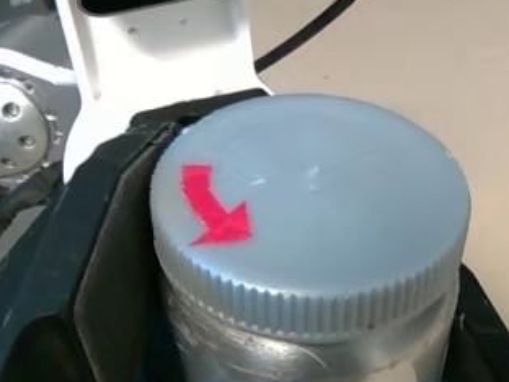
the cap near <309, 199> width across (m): 0.047
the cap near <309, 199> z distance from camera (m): 0.098
